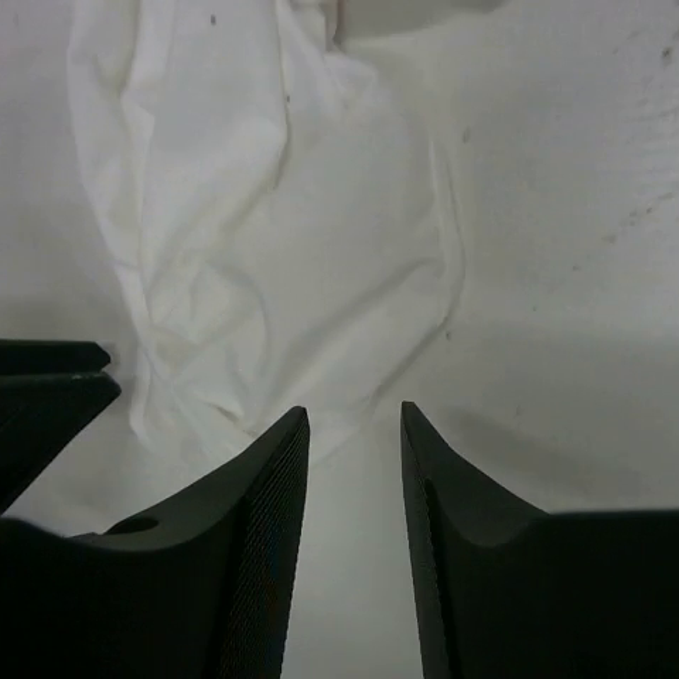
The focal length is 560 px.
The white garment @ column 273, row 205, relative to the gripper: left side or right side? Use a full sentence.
To grasp the white garment @ column 273, row 205, the jaws have to slide left.

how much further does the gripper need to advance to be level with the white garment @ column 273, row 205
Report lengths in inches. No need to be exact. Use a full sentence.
The approach depth from the fingertips to the white garment @ column 273, row 205 is about 4 inches.

